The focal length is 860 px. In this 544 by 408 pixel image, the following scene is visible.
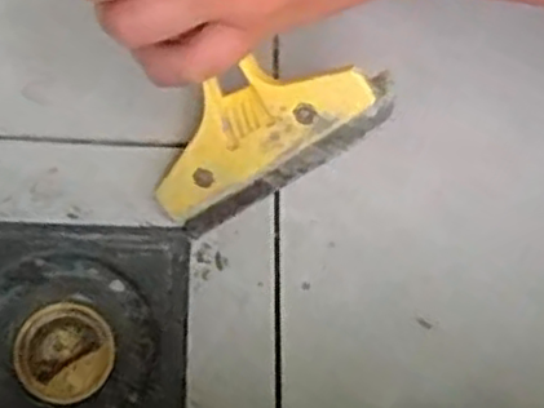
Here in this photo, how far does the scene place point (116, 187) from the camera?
1.180 feet

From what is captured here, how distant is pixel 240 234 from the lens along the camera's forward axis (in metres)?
0.357

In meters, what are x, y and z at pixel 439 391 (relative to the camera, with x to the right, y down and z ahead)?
(0.063, 0.072, 0.344)

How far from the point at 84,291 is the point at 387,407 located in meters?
0.132

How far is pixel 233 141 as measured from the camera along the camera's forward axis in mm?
335

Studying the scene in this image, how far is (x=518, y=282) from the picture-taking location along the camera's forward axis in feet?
1.221

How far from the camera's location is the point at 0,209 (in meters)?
0.353

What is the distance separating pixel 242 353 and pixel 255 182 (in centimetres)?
6.8

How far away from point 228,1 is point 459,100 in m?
0.136

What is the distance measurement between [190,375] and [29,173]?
0.360 ft

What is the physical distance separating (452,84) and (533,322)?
106mm

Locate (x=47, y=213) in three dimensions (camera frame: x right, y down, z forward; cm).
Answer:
(-9.6, 0.4, 35.7)

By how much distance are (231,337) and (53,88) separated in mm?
134

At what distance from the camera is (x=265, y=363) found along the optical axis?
34.0cm

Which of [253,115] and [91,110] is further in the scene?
[91,110]

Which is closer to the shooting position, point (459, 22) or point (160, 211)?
point (160, 211)

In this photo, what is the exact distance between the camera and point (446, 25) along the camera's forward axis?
39.4 cm

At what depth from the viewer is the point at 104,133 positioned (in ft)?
1.191

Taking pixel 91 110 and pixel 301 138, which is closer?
pixel 301 138

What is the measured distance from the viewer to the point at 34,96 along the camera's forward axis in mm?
368

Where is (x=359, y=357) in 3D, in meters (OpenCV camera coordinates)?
(0.034, 0.060, 0.345)
